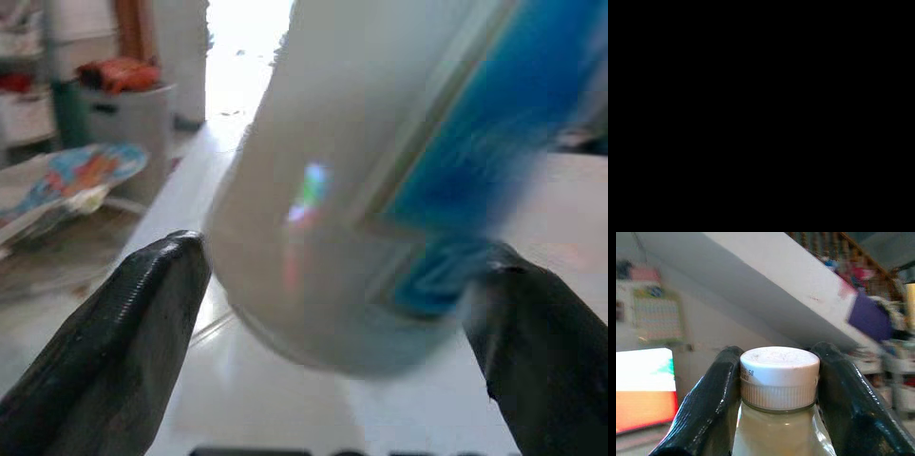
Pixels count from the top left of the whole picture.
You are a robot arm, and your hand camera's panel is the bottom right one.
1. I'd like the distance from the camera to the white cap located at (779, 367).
69 mm.
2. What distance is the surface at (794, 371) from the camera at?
69 mm.
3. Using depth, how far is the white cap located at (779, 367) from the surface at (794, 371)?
6 mm.
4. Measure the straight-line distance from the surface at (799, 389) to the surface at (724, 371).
28 mm.
